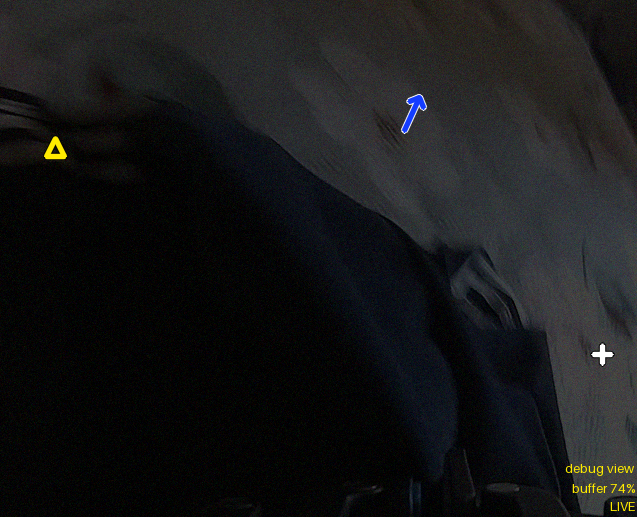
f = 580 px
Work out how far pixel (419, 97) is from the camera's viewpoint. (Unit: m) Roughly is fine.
~0.58 m.
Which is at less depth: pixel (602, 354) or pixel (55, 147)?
Pixel (55, 147).
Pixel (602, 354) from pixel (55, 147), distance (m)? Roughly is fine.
~0.55 m.
